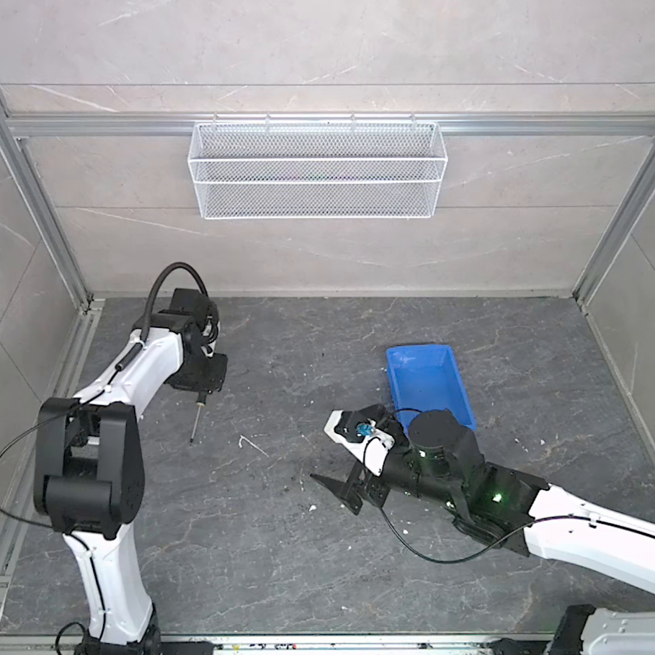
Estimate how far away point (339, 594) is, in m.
0.822
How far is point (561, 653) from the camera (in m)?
0.659
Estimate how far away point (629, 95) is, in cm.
92.5
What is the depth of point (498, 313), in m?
1.201
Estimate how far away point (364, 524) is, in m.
0.892
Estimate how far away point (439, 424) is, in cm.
58.7
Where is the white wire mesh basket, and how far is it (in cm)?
(352, 177), 90.1 cm
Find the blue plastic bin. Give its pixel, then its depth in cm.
(428, 378), 107.6 cm
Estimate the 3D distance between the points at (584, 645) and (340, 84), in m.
0.888
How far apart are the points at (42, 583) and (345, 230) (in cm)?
85.8
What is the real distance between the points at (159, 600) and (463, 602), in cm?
47.1
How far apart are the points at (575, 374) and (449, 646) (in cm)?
61.0
